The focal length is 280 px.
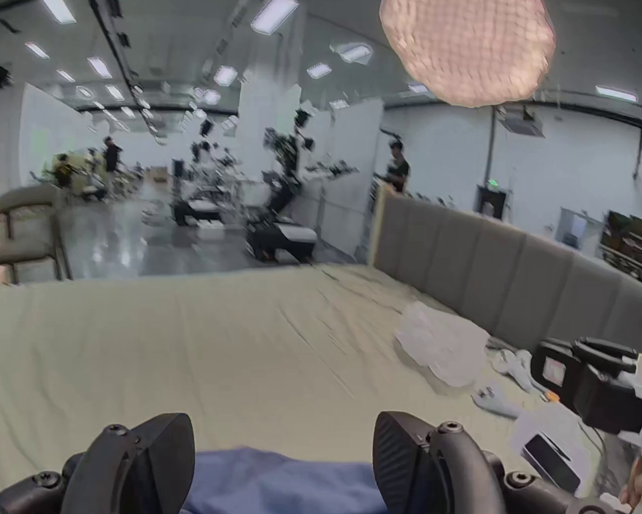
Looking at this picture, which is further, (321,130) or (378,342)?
(321,130)

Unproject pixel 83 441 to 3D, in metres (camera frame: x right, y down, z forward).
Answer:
(-0.329, 0.255, 0.238)

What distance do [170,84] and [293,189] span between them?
660.7cm

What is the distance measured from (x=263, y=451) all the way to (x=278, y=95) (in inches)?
258.56

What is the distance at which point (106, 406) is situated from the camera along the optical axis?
314 millimetres

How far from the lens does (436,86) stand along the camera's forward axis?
120.8 centimetres

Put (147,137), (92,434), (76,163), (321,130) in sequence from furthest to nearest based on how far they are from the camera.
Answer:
1. (147,137)
2. (76,163)
3. (321,130)
4. (92,434)

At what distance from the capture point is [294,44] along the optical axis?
5.291 meters

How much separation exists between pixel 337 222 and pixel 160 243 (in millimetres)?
2132

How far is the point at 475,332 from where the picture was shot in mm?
699

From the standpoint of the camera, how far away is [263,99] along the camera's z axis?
553.1 cm

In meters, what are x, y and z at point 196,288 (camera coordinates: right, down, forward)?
(-0.381, 0.093, 0.809)

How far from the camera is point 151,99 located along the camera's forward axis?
613.7 centimetres

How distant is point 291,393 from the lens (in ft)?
1.516

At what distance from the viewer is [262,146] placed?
5809 mm

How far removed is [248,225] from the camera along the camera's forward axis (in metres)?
2.876

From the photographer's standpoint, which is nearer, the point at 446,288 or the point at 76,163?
the point at 446,288

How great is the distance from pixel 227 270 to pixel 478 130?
7.201 metres

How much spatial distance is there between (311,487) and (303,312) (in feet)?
1.685

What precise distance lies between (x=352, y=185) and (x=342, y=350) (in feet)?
9.003

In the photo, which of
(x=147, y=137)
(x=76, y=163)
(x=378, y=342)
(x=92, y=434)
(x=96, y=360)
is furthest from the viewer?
(x=147, y=137)

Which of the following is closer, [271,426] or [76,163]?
[271,426]

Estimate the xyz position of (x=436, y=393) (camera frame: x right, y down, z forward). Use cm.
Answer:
(25.2, 27.9, 52.3)
